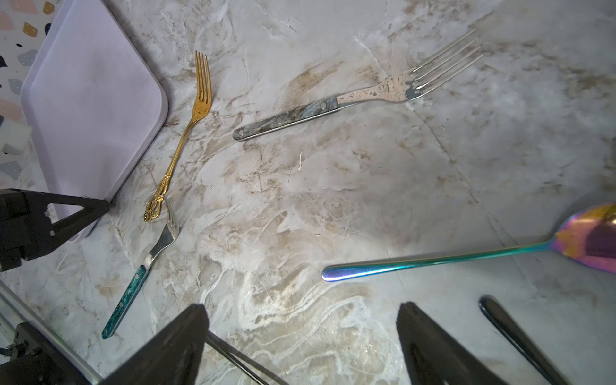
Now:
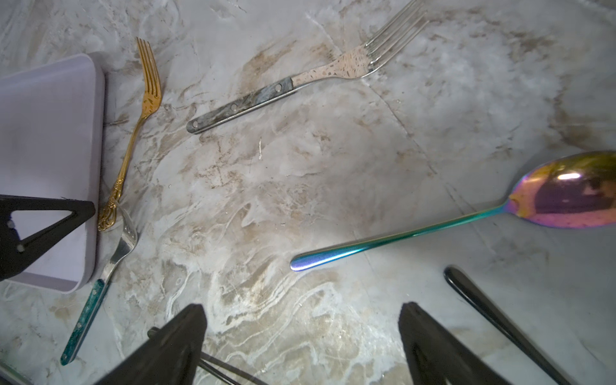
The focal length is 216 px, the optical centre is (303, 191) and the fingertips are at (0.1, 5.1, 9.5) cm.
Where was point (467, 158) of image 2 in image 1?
[511, 190]
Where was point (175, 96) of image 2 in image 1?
[223, 105]
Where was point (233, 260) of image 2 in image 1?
[266, 263]
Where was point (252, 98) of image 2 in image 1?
[297, 113]
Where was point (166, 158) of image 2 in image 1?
[211, 160]
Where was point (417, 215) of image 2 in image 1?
[454, 241]
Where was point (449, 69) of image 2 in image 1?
[499, 100]
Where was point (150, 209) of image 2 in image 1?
[192, 206]
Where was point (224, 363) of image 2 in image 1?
[250, 359]
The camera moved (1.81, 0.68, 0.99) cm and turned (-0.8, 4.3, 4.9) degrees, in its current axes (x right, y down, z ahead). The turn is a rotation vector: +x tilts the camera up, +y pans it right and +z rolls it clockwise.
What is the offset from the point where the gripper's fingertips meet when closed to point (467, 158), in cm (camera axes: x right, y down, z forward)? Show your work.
Same point in image 1: (511, 190)
Lens distortion: small
Corrected for the turn = (511, 190) rotated by (0.8, -4.3, -4.9) degrees = (481, 171)
Disparity in x = 481 - 467 = 14 px
Pixels from centre = 481 - 303 = 178 px
Depth = (focal length * move right - pixels from centre * move ahead) / disparity = (216 * 1.81 - 178 * 0.99) / 14 = (390.96 - 176.22) / 14 = 214.74 / 14 = 15.3 cm
Right of the camera ≈ 11.6 cm
Down from the camera ≈ -2.2 cm
Offset = (right, down, depth) - fingertips = (11.6, -2.2, 15.3) - (0.1, 5.1, 9.5) = (11.5, -7.3, 5.8) cm
Between the fingers? no
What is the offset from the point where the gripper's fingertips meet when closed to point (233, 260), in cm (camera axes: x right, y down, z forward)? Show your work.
Same point in image 1: (266, 263)
Lens distortion: small
Corrected for the turn = (266, 263) rotated by (0.8, -4.3, -4.9) degrees = (256, 264)
Disparity in x = 256 - 233 = 23 px
Pixels from centre = 256 - 303 = -47 px
Depth = (focal length * move right - pixels from centre * move ahead) / disparity = (216 * 1.81 - (-47) * 0.99) / 23 = (390.96 - (-46.53)) / 23 = 437.49 / 23 = 19.0 cm
Right of the camera ≈ -6.2 cm
Down from the camera ≈ 5.7 cm
Offset = (right, down, depth) - fingertips = (-6.2, 5.7, 19.0) - (0.1, 5.1, 9.5) = (-6.3, 0.6, 9.5) cm
Between the fingers? no
